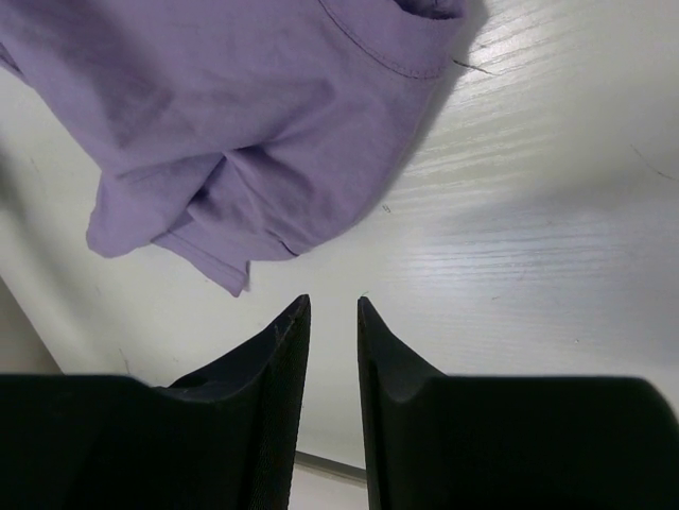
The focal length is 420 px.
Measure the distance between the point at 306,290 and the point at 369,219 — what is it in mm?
73

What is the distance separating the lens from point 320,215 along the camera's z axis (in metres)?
0.209

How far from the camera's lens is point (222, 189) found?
0.246 meters

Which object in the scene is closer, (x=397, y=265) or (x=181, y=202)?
(x=397, y=265)

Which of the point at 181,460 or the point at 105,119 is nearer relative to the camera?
the point at 181,460

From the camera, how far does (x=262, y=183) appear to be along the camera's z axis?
21.0cm

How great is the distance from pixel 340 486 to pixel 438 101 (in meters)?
0.295

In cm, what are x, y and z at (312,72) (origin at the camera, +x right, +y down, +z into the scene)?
(-1.7, -8.2, 19.0)

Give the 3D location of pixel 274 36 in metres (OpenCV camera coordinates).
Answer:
(-0.035, -0.100, 0.192)

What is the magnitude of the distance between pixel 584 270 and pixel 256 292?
20.1 centimetres

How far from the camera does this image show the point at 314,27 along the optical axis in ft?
0.588

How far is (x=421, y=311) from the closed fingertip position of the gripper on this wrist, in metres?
0.081

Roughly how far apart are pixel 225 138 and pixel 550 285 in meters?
0.165

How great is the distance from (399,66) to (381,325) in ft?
0.325

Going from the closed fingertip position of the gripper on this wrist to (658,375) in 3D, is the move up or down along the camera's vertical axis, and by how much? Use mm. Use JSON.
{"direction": "down", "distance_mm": 31}

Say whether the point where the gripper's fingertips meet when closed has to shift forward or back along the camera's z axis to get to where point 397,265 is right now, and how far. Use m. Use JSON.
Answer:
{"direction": "forward", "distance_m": 0.063}

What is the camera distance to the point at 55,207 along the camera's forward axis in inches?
15.94

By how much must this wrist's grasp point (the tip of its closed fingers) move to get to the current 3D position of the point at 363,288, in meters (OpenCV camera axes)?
(0.014, 0.001, 0.082)

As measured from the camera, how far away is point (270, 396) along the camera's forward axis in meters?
0.079

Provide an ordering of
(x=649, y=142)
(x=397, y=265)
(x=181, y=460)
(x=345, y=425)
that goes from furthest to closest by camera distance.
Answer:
(x=345, y=425) → (x=397, y=265) → (x=649, y=142) → (x=181, y=460)

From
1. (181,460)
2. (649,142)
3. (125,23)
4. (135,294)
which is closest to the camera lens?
(181,460)

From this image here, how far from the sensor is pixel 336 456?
32.2 centimetres

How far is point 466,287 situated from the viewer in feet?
0.644

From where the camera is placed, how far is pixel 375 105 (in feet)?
0.570

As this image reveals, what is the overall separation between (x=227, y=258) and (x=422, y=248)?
0.481 ft

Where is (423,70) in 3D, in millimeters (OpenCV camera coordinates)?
(27, -65, 148)

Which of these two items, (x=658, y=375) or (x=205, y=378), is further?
(x=658, y=375)
